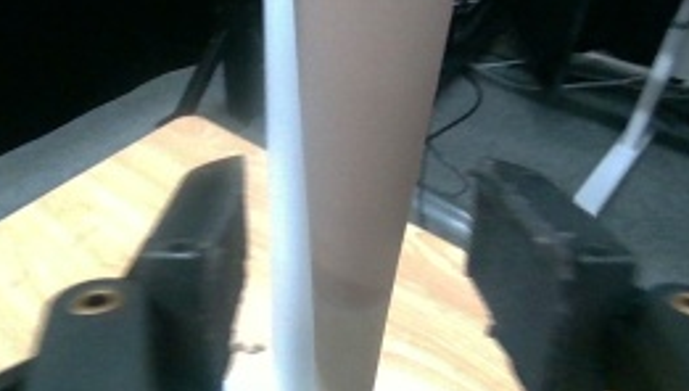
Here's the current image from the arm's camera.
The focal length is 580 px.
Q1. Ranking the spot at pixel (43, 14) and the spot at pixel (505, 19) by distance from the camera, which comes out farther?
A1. the spot at pixel (505, 19)

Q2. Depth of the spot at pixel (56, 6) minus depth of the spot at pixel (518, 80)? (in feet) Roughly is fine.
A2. -2 ft

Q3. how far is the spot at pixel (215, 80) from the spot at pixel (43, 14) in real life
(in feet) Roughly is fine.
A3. 2 ft

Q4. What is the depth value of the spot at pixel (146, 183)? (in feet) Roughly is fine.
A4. 2 ft

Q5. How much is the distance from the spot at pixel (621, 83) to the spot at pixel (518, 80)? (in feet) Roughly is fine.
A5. 1 ft

